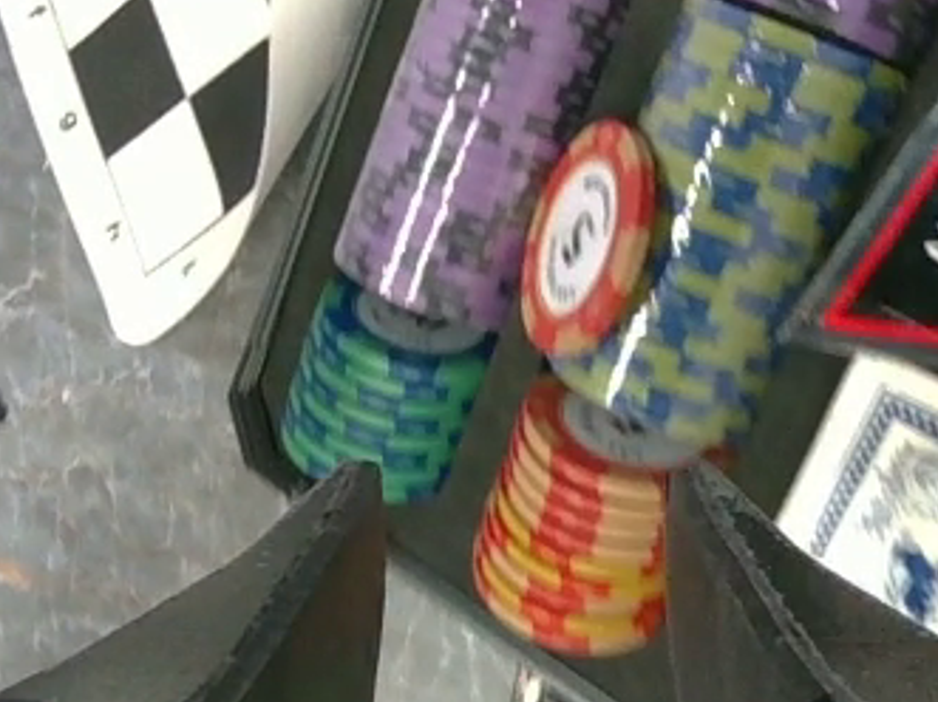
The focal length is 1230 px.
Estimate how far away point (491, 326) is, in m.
0.229
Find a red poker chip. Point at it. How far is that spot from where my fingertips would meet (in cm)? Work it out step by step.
Where the fingertips would meet: at (522, 484), depth: about 15.0 cm
Red poker chip: at (596, 216), depth: about 19.9 cm
Forward = object depth - fingertip depth = 19.9 - 15.0 = 4.9 cm
Right of the fingertips: about 1.2 cm
Down from the fingertips: about -3.8 cm
Straight-line distance = sqrt(forward^2 + right^2 + down^2) = sqrt(4.9^2 + 1.2^2 + (-3.8)^2) = 6.3 cm
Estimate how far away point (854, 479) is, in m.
0.189
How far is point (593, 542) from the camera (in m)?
0.207
